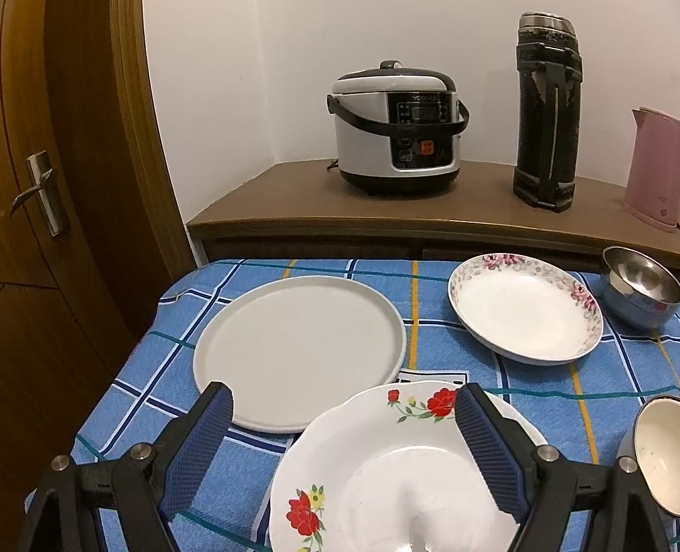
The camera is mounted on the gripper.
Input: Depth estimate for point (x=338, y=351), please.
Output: 28.2 centimeters
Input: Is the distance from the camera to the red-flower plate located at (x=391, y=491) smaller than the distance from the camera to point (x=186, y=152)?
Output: yes
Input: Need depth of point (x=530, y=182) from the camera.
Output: 42.6 centimeters
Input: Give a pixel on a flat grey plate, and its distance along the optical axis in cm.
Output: (x=300, y=352), 28.4 centimeters
